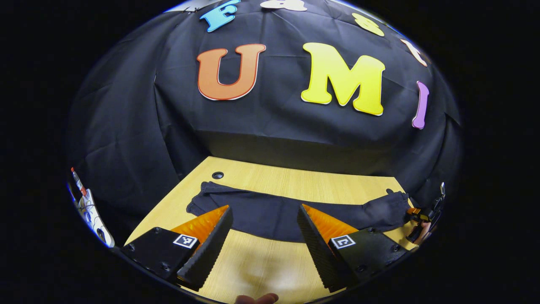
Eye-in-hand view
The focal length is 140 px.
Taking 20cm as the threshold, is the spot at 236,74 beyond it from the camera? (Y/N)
Y.
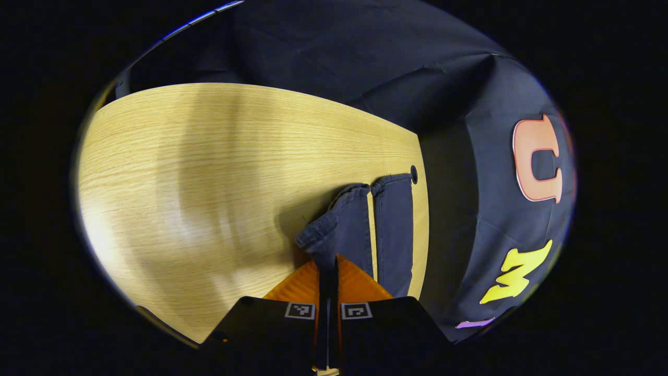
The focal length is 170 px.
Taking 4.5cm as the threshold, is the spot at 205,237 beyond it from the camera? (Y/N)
Y.
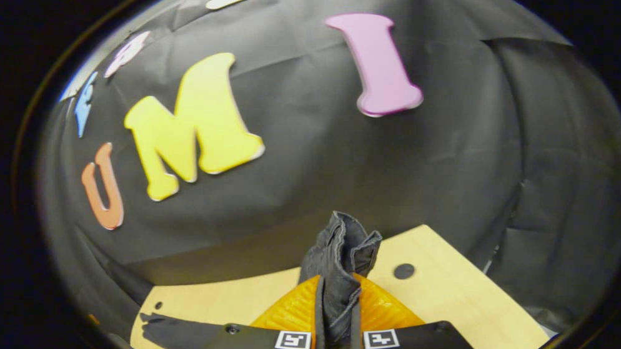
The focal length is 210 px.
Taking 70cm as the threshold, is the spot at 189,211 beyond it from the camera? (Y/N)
N.
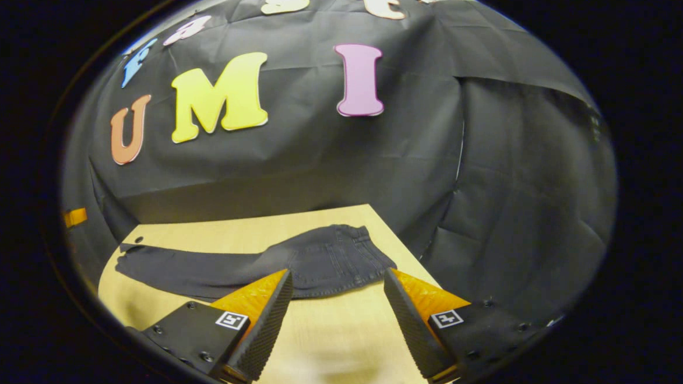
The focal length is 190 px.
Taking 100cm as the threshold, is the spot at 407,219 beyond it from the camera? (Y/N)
N.
